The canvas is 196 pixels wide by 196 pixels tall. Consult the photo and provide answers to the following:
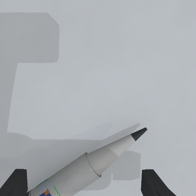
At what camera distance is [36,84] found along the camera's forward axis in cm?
14.1

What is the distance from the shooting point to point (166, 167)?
0.156 m

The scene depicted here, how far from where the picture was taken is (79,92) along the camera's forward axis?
0.143m

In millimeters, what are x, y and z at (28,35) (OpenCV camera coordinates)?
(-44, -40, 136)

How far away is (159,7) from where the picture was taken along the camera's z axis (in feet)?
0.454

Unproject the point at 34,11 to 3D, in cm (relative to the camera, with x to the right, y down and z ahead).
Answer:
(-3.9, -5.4, 13.4)

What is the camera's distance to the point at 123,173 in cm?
15.4

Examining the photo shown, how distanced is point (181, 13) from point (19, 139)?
0.133 metres

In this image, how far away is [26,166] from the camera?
0.489 feet

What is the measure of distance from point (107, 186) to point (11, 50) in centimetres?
11.3

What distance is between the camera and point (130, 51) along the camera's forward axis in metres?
0.142

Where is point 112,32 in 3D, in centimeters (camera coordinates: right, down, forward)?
(0.9, -4.1, 13.9)

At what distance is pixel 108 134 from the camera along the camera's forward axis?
14.9 centimetres

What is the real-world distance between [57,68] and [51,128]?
0.132ft

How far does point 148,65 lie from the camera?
14.4cm
